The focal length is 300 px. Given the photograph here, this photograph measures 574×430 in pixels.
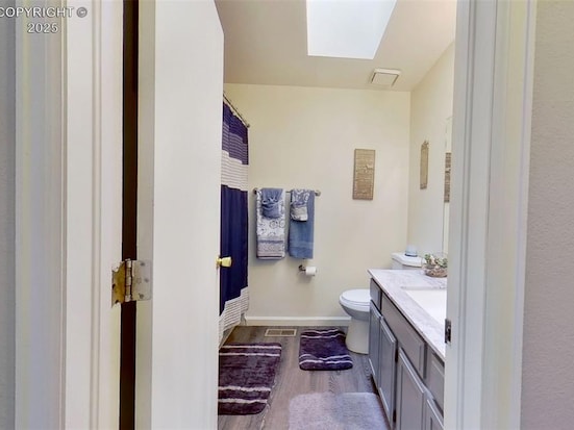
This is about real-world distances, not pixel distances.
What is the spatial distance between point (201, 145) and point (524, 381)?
1.03 meters

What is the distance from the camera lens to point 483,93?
561mm

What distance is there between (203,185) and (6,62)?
0.61 m

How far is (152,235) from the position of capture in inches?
26.7

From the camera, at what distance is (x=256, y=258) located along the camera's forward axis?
2965mm

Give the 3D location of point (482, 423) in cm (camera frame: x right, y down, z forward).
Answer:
(36, 39, 55)

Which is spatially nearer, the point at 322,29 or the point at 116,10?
the point at 116,10

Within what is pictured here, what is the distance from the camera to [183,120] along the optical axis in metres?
0.85

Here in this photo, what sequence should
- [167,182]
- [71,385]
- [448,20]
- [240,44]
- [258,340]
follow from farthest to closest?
[258,340], [240,44], [448,20], [167,182], [71,385]

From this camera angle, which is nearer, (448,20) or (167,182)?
(167,182)

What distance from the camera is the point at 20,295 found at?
487 millimetres

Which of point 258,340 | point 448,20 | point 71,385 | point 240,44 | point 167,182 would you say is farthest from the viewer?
point 258,340

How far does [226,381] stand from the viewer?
2.01 metres

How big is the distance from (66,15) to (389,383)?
1.83m

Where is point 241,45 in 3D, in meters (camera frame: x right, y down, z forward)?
(-0.34, -1.25, 2.21)

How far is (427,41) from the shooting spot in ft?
6.74

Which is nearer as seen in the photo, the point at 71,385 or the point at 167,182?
the point at 71,385

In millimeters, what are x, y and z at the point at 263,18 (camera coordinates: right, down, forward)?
(-151, -1238, 1878)

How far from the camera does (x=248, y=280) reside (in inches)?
115

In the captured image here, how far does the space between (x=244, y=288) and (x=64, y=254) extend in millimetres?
2236

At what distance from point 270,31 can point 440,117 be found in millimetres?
1383

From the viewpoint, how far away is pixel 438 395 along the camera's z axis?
37.1 inches

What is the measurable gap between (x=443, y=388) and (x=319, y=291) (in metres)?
2.09
